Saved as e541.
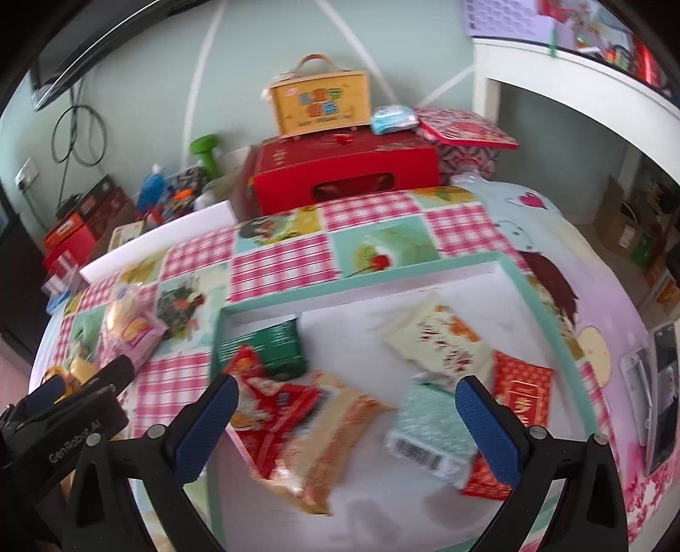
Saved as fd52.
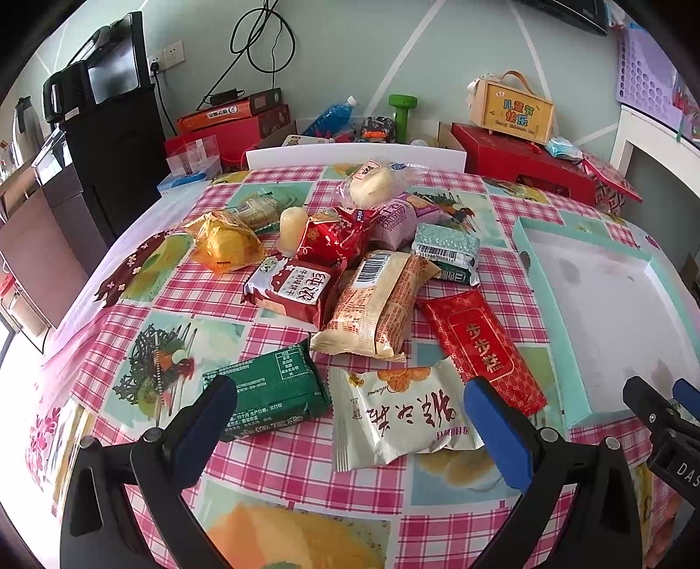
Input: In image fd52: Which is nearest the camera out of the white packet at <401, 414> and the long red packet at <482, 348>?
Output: white packet
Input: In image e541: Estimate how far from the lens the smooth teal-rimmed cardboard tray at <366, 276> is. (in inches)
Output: 9
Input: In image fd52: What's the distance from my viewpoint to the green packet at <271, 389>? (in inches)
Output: 6
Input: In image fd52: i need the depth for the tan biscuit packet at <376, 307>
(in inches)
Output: 7
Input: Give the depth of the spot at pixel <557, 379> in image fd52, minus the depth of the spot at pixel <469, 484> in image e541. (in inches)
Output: 1
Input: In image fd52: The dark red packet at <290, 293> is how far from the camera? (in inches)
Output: 8
